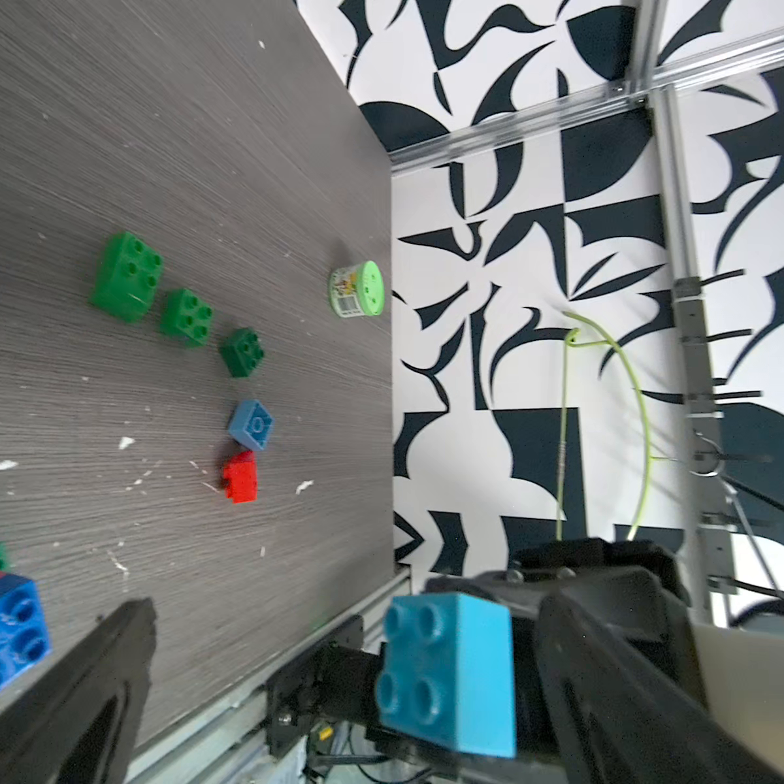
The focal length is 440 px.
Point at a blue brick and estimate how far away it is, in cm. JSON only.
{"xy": [445, 681], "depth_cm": 10.6}
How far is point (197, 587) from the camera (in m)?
0.35
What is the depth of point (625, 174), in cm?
72.8
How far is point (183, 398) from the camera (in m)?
0.35
